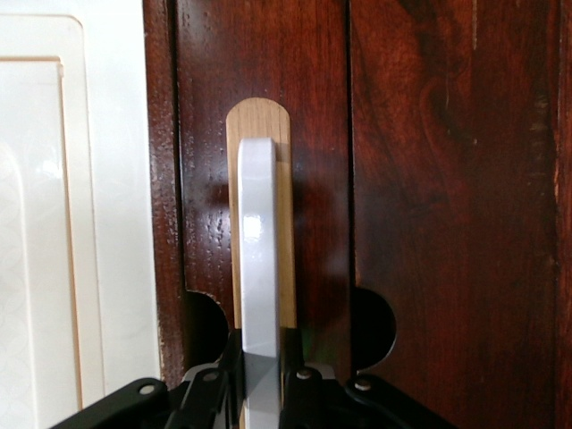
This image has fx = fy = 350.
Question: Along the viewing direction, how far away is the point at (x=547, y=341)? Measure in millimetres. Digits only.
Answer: 168

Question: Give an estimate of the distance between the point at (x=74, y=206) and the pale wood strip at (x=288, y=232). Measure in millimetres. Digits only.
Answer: 104

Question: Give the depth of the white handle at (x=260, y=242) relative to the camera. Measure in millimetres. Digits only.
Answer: 131

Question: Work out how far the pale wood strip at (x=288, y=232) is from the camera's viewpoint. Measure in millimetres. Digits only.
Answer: 154

